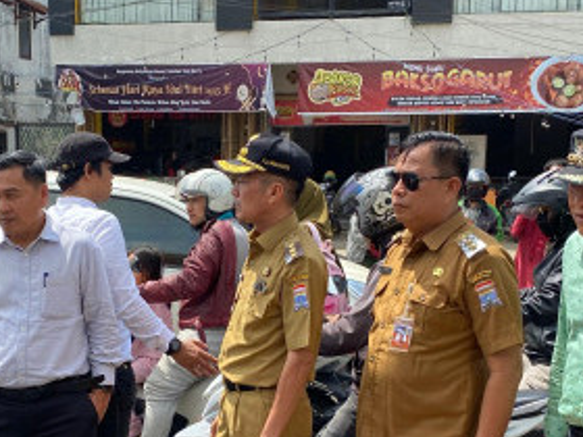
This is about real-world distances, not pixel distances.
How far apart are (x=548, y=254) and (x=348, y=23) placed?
15.3 meters

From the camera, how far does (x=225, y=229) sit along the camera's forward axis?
508 centimetres

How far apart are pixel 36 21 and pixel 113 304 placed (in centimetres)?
2893

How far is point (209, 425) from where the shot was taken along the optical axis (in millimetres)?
4581

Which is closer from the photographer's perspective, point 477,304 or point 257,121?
point 477,304

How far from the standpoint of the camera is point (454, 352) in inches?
127

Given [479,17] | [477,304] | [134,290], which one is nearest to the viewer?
[477,304]

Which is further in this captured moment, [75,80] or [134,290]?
[75,80]

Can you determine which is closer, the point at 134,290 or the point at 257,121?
the point at 134,290

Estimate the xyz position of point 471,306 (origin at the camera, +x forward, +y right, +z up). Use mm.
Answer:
(3180, 519, -260)

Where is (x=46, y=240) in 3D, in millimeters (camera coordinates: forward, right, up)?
(3906, -899, -79)

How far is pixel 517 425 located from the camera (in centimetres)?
424

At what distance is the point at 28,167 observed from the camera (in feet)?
12.6

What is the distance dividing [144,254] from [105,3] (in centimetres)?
1553

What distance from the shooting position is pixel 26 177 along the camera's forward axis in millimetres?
3823

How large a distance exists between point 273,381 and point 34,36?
29.4 m

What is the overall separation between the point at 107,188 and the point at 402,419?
179 centimetres

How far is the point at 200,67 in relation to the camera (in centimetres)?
2015

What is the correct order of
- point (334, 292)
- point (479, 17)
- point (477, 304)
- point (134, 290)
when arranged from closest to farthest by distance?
point (477, 304)
point (134, 290)
point (334, 292)
point (479, 17)

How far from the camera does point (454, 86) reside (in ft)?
64.0

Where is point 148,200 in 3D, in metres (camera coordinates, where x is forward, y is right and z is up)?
(7.09, -0.94, 0.12)

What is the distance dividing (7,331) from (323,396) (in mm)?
1544

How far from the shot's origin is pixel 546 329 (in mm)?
4935
